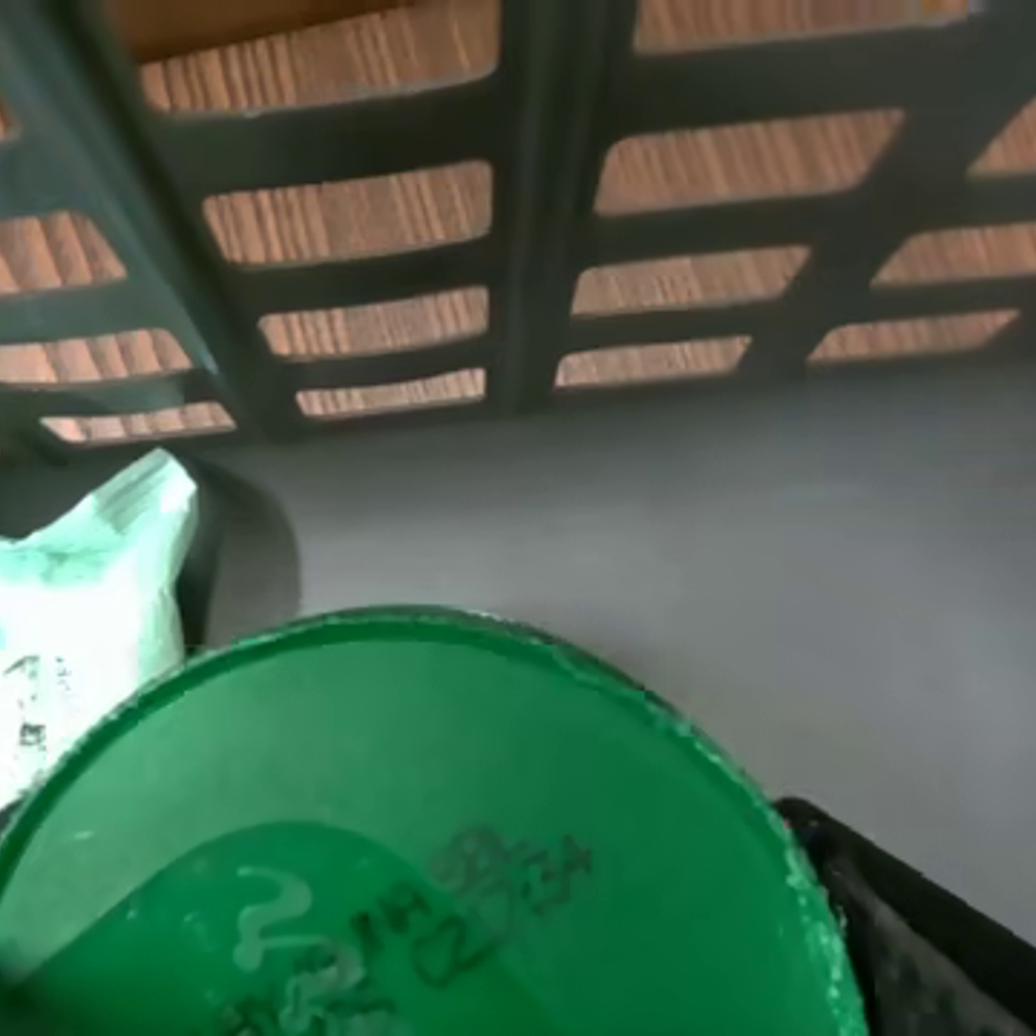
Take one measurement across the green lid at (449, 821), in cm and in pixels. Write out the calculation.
True size ≈ 5.5 cm
Edges: (15, 821), (781, 821)
Size in the image = 781 - 15 = 766 px
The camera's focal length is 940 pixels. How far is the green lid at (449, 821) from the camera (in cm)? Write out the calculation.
Depth = focal length * true size / size in the image = 940 * 5.5 / 766 = 6.7 cm
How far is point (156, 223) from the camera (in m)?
0.085
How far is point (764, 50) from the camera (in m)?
0.070
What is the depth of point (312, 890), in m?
0.066
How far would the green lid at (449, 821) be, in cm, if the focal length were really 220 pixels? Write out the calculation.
Depth = focal length * true size / size in the image = 220 * 5.5 / 766 = 1.6 cm
